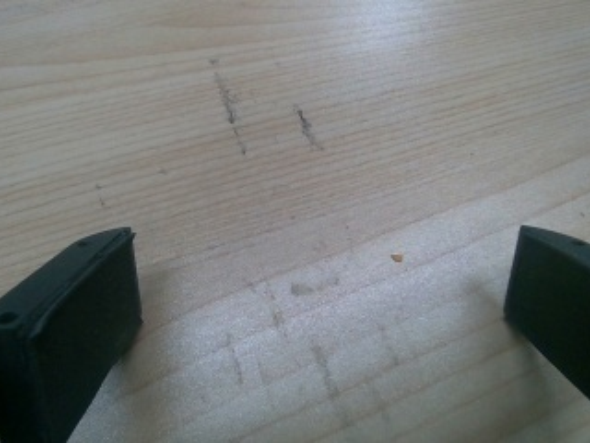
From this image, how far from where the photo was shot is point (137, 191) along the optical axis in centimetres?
11.3

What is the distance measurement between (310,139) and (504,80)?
70 mm

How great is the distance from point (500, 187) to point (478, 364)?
51 millimetres

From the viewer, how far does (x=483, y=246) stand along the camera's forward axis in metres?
0.108

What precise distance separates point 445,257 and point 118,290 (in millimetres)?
80

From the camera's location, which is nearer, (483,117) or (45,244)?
(45,244)

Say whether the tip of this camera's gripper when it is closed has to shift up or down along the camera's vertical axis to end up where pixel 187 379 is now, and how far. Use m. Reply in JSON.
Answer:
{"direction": "down", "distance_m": 0.029}

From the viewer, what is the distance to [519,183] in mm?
117

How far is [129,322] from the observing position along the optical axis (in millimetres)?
83

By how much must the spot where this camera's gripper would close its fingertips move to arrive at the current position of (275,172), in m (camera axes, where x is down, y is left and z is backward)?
(-0.022, 0.011, -0.003)

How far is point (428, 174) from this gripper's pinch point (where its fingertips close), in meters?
0.040

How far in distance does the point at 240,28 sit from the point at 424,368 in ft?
0.414

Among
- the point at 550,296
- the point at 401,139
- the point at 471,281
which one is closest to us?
the point at 550,296

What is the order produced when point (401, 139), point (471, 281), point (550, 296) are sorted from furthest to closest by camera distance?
point (401, 139)
point (471, 281)
point (550, 296)

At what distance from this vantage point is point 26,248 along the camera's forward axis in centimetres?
10.5

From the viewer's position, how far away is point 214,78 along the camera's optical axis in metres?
0.133

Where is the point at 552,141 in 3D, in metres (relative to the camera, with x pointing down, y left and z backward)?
(-0.025, -0.079, -0.125)

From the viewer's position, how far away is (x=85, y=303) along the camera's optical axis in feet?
0.213

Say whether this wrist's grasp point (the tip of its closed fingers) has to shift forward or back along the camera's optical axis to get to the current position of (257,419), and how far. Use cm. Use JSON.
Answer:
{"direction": "back", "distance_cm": 2.6}

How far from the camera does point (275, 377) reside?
9.2cm

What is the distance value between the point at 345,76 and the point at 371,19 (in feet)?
0.102

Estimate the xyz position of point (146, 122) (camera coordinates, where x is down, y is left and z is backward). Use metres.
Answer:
(-0.031, 0.047, -0.125)

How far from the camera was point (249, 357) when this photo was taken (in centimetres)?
9.4

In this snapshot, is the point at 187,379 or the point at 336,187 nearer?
the point at 187,379

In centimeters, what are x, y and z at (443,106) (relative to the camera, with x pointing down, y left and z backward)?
(-3.7, -4.8, -13.0)

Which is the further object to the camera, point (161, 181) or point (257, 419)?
point (161, 181)

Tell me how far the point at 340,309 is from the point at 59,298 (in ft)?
0.205
